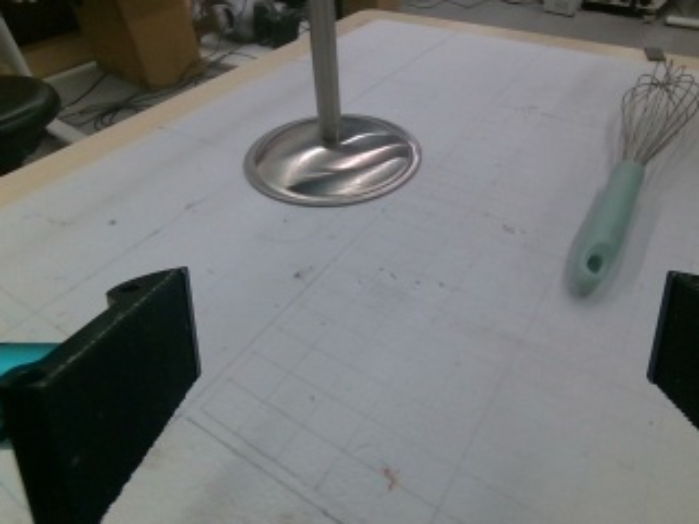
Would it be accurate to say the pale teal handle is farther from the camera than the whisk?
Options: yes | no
no
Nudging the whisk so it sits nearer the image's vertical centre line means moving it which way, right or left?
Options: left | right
left
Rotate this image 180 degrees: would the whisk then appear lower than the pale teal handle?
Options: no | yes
yes
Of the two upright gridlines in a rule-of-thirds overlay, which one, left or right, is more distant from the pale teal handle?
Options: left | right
left
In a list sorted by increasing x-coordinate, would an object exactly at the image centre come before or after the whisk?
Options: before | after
before
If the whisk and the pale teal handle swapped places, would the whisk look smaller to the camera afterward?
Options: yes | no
no
